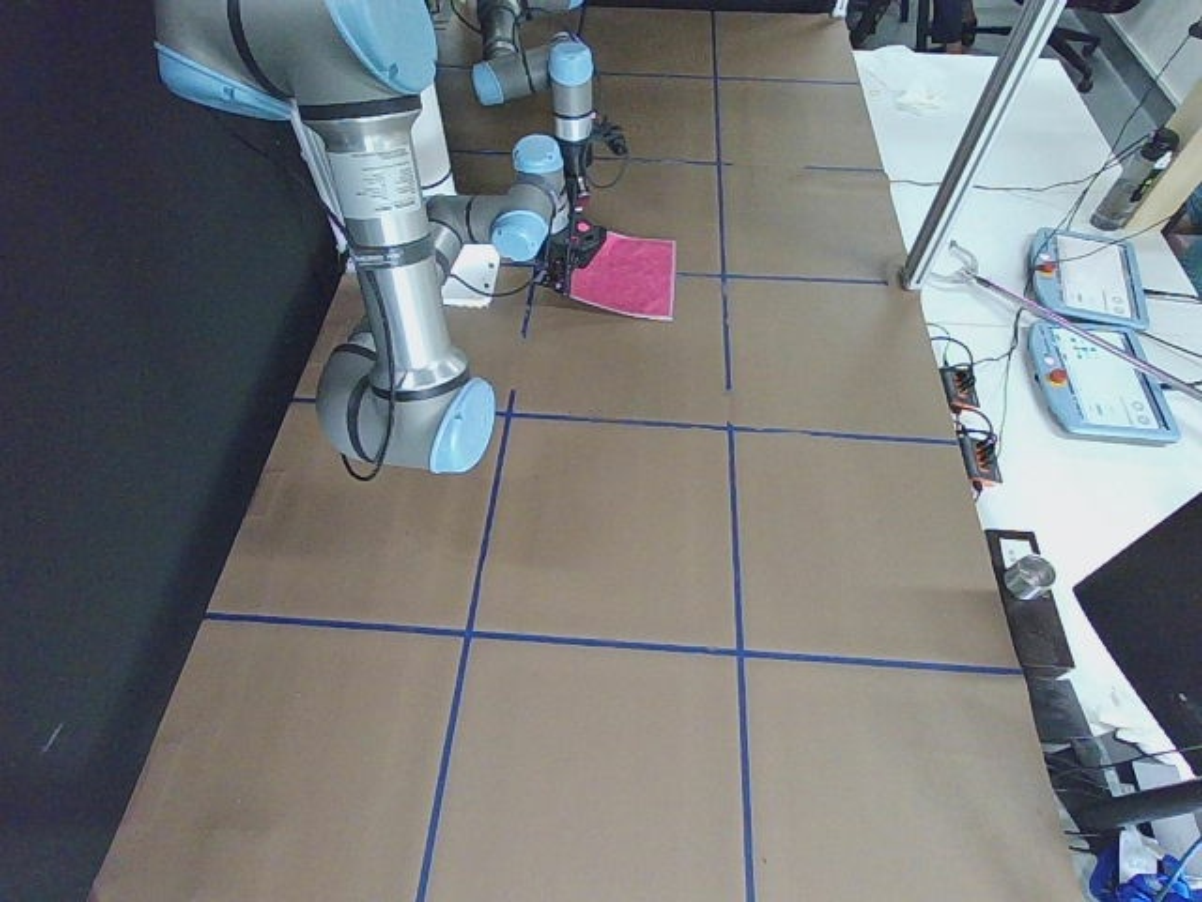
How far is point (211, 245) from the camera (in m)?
1.125
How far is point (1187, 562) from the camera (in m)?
0.809
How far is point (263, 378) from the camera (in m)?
1.361
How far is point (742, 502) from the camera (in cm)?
114.8
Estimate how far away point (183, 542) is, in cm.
113.6
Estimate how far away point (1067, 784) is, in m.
0.989
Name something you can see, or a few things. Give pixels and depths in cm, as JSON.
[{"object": "crumpled white tissue", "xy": [915, 100], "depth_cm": 203.8}, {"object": "orange black connector box", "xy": [958, 382], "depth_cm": 137.8}, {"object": "reacher grabber stick", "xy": [970, 273], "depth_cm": 159.4}, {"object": "black monitor", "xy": [1142, 606], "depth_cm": 89.0}, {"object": "small metal cup", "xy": [1028, 577], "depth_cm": 107.9}, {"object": "aluminium frame post", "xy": [1026, 29], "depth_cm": 102.1}]
